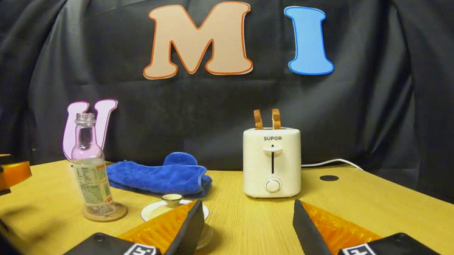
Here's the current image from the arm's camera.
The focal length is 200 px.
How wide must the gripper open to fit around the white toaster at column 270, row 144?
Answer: Approximately 12cm.
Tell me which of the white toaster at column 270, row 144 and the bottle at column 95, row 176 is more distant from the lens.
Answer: It's the white toaster.
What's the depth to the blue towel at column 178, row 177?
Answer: The camera is 42cm from the blue towel at column 178, row 177.
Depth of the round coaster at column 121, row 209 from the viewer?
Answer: 27cm, roughly.
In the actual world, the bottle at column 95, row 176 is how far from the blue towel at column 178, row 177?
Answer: Estimated: 21cm.
